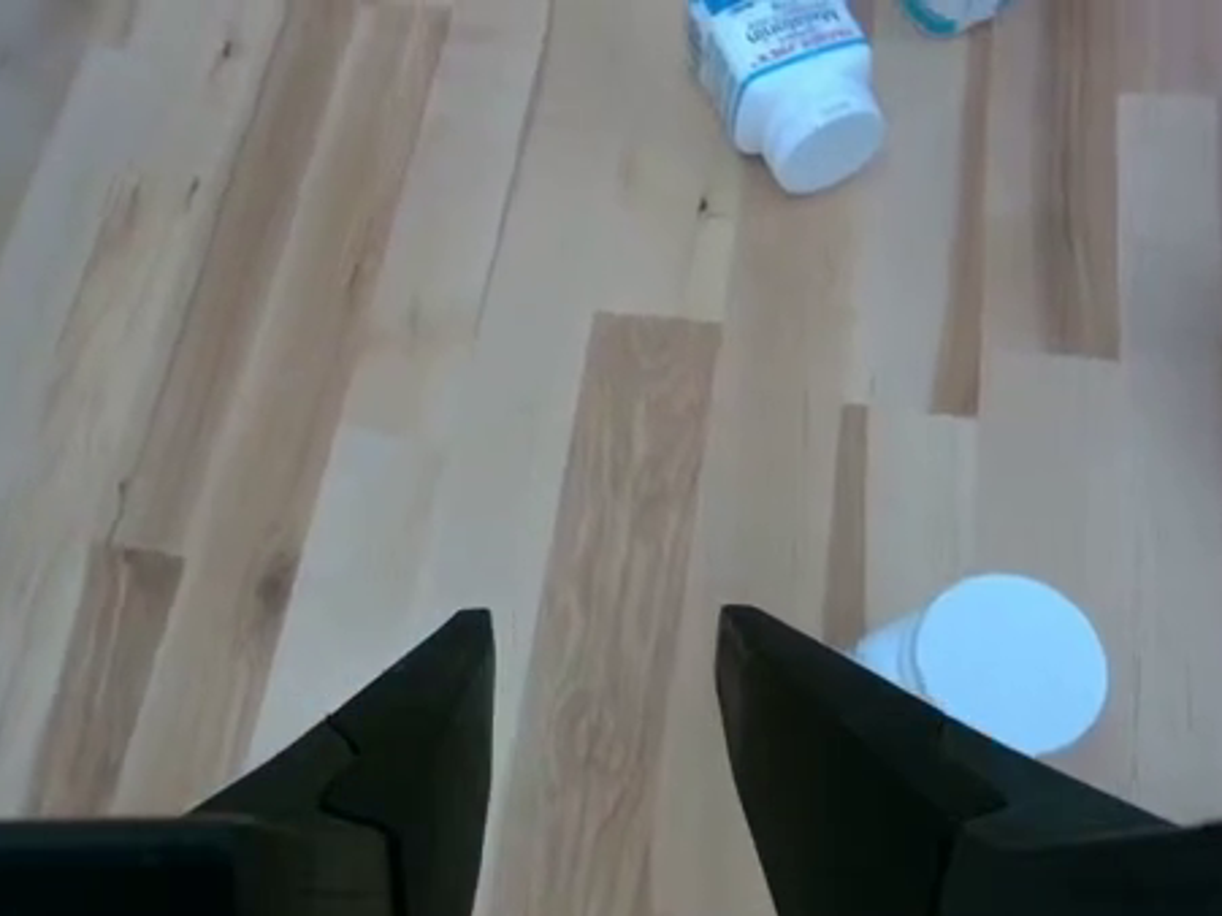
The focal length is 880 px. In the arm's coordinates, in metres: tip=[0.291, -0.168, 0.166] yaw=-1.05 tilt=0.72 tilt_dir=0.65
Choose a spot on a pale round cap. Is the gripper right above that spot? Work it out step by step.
Pale round cap: at (1006, 646)
Going straight down, the gripper lands at: (623, 756)
Offset right in the image ~ 0.085 m
Offset up in the image ~ 0.016 m
Image right, in the arm's axes = (cos(yaw), sin(yaw)) = (cos(-1.05), sin(-1.05)) = (0.498, -0.867)
Image up, in the arm's axes = (-sin(yaw), cos(yaw)) = (0.867, 0.498)
Move = offset right * image right + offset up * image up = 0.085 * (0.498, -0.867) + 0.016 * (0.867, 0.498) = (0.056, -0.066) m
Target = tip + move = (0.291, -0.168) + (0.056, -0.066) = (0.347, -0.234) m
Length of the move = sqrt(0.056**2 + (-0.066)**2) = 0.087 m
Lined up (within 0.02 m)? 0.087 >= 0.02, so no
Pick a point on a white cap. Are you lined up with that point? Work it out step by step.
White cap: at (825, 134)
Going straight down, the gripper lands at: (623, 756)
Offset right in the image ~ 0.077 m
Offset up in the image ~ 0.201 m
Image right, in the arm's axes = (cos(yaw), sin(yaw)) = (cos(-1.05), sin(-1.05)) = (0.498, -0.867)
Image up, in the arm's axes = (-sin(yaw), cos(yaw)) = (0.867, 0.498)
Move = offset right * image right + offset up * image up = 0.077 * (0.498, -0.867) + 0.201 * (0.867, 0.498) = (0.213, 0.033) m
Target = tip + move = (0.291, -0.168) + (0.213, 0.033) = (0.504, -0.135) m
Length of the move = sqrt(0.213**2 + 0.033**2) = 0.216 m
Lined up (within 0.02 m)? 0.216 >= 0.02, so no
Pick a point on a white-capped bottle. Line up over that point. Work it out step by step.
White-capped bottle: at (776, 50)
Going straight down, the gripper lands at: (623, 756)
Offset right in the image ~ 0.063 m
Offset up in the image ~ 0.232 m
Image right, in the arm's axes = (cos(yaw), sin(yaw)) = (cos(-1.05), sin(-1.05)) = (0.498, -0.867)
Image up, in the arm's axes = (-sin(yaw), cos(yaw)) = (0.867, 0.498)
Move = offset right * image right + offset up * image up = 0.063 * (0.498, -0.867) + 0.232 * (0.867, 0.498) = (0.233, 0.061) m
Target = tip + move = (0.291, -0.168) + (0.233, 0.061) = (0.524, -0.107) m
Length of the move = sqrt(0.233**2 + 0.061**2) = 0.241 m
Already lined up (within 0.02 m)? 0.241 >= 0.02, so no
